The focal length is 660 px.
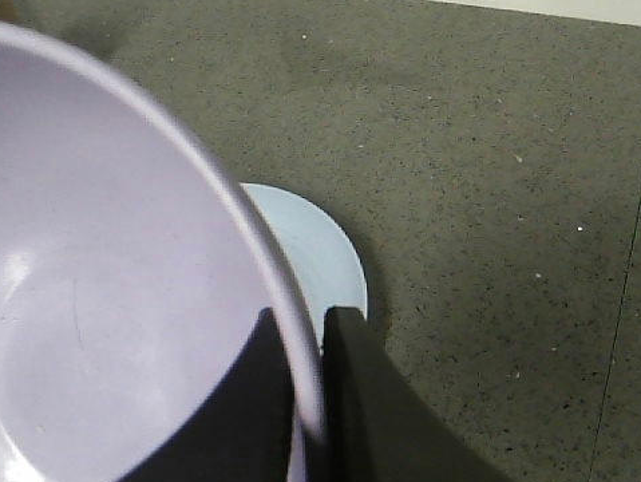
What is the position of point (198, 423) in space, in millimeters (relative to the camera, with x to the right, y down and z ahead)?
(-14, 22, 81)

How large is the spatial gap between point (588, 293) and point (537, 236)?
5.4 cm

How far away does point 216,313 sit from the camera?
0.467ft

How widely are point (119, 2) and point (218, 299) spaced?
688mm

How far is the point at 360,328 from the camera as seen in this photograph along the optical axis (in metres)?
0.108

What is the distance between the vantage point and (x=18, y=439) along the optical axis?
159 mm

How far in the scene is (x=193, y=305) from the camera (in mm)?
146

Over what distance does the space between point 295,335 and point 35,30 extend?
74.3 cm

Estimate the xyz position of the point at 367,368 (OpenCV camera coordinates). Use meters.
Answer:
(0.007, 0.018, 0.095)

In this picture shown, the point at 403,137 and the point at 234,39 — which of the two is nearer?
the point at 403,137

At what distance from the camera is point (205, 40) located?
66.8 cm

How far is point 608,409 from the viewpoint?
1.306 feet

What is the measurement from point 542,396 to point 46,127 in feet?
1.149

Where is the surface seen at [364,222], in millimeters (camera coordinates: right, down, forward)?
(33, -14, 501)

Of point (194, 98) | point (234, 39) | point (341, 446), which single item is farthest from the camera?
point (234, 39)

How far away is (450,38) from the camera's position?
24.32 inches

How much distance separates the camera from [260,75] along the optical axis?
0.624 metres

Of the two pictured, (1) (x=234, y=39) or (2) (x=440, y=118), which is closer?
(2) (x=440, y=118)

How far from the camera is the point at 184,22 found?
693 mm

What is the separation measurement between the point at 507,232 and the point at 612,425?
14.4 centimetres

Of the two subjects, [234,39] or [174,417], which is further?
[234,39]

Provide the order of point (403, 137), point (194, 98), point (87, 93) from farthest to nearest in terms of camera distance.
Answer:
1. point (194, 98)
2. point (403, 137)
3. point (87, 93)

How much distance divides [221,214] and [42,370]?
6.3cm
